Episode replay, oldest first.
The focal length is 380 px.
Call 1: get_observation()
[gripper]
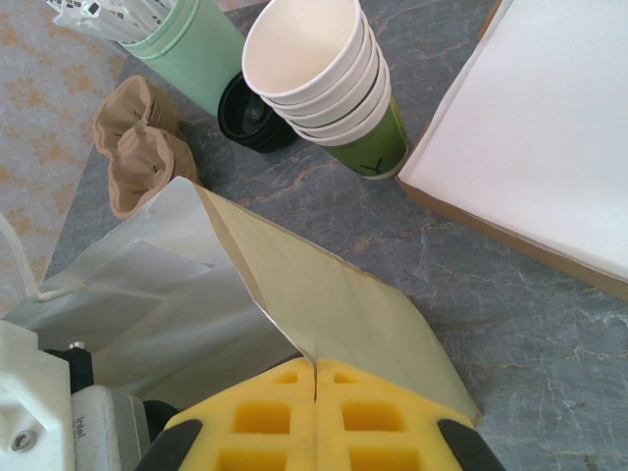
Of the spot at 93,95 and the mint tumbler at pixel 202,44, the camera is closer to the mint tumbler at pixel 202,44.
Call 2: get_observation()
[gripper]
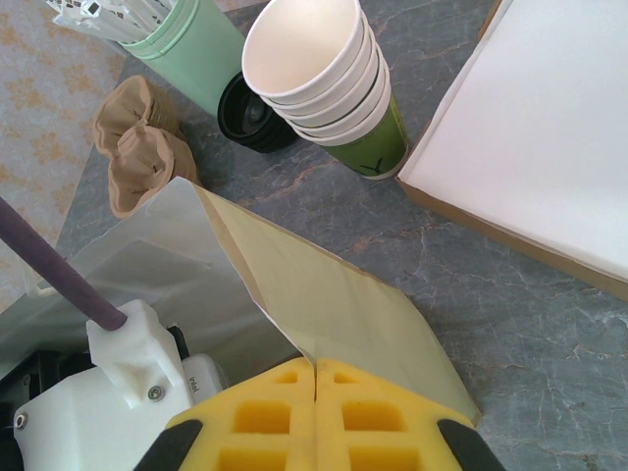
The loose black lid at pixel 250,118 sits 0.443 m from the camera.
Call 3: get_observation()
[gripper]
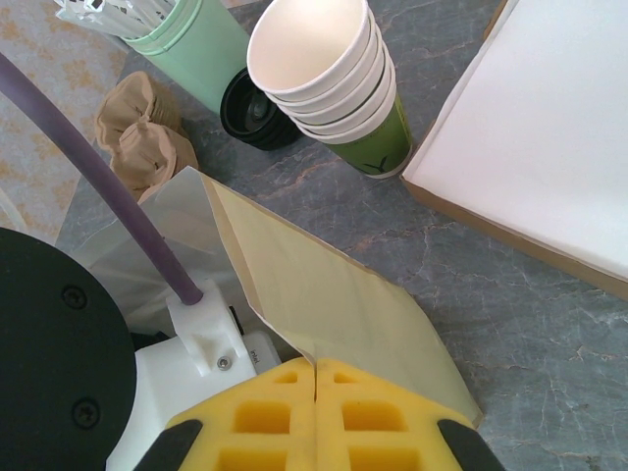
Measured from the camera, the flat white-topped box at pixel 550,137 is 0.282 m away.
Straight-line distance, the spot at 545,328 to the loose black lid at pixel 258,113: 0.352 m.
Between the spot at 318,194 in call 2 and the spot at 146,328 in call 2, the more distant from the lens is the spot at 318,194 in call 2.
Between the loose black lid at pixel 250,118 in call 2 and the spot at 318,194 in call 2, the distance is 0.123 m.
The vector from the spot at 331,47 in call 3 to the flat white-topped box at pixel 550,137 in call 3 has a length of 0.174 m.
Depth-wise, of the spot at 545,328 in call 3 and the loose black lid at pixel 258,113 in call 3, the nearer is the spot at 545,328 in call 3.
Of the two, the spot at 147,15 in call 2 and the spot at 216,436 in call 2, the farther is the spot at 147,15 in call 2.
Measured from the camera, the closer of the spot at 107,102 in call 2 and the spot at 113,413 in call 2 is the spot at 113,413 in call 2.
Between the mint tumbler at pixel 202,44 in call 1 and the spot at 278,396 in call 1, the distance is 0.424 m.
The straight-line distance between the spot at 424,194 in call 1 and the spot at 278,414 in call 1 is 0.270 m.
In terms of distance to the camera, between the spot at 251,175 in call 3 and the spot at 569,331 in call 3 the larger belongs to the spot at 251,175 in call 3.
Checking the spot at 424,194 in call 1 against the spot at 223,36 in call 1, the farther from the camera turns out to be the spot at 223,36 in call 1.
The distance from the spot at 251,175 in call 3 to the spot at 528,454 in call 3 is 0.382 m.
